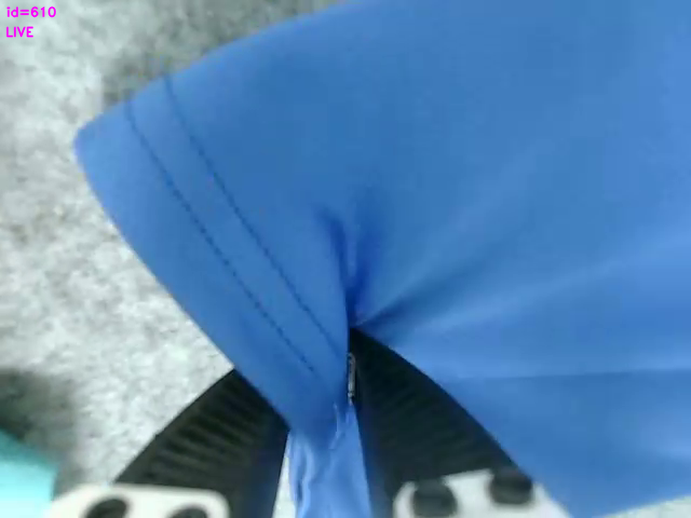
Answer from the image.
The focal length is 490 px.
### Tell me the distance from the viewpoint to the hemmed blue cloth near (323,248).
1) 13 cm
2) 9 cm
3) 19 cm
2) 9 cm

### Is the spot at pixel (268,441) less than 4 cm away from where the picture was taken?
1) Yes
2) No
2) No

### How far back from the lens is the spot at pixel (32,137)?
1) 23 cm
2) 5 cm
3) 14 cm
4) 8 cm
4) 8 cm

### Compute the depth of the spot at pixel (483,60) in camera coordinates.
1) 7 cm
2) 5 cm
1) 7 cm

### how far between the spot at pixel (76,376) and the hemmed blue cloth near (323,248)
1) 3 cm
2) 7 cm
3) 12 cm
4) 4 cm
2) 7 cm

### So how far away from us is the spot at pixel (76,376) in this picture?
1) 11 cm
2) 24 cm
1) 11 cm

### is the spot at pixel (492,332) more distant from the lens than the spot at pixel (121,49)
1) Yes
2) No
1) Yes

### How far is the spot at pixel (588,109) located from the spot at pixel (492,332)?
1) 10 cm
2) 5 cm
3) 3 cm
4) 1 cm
2) 5 cm

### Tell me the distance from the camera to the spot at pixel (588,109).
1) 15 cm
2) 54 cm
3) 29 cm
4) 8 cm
4) 8 cm

